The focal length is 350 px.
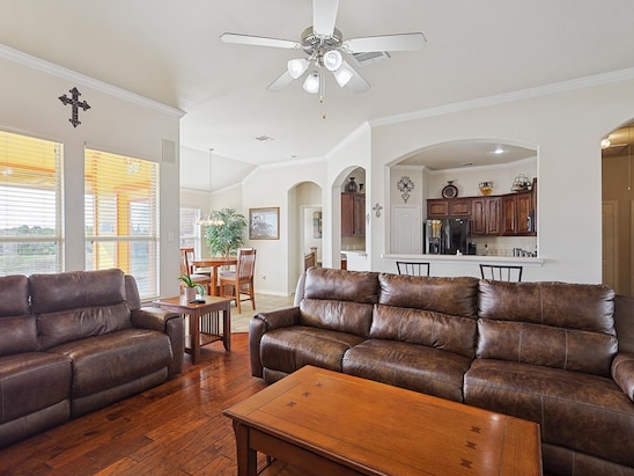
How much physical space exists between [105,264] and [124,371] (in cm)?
177

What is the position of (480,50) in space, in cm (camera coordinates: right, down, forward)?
(151, -174, 334)

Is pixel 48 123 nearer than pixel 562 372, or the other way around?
pixel 562 372

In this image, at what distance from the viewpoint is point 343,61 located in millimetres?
2455

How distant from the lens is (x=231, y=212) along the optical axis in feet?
26.9

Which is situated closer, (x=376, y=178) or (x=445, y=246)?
(x=376, y=178)

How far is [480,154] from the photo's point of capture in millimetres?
7030

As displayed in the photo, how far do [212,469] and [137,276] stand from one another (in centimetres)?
297

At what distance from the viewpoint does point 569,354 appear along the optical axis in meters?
2.33

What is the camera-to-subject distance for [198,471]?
1892 millimetres

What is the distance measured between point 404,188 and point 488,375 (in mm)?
6346

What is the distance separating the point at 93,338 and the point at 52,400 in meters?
0.59

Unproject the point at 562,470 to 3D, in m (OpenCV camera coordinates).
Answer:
(1.29, 1.23, 1.91)

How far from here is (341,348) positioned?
2661mm

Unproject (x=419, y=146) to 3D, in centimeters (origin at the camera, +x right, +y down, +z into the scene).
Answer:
(140, -126, 489)

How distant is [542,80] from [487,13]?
1614 millimetres

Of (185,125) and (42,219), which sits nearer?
(42,219)

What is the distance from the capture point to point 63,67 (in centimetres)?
336

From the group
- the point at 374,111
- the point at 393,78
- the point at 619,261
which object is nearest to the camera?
the point at 393,78

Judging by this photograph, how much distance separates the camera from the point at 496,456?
54.4 inches

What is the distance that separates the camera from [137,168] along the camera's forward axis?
4.25 m

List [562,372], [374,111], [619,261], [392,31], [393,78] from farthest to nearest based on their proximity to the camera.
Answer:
[619,261], [374,111], [393,78], [392,31], [562,372]

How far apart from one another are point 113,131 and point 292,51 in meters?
2.28
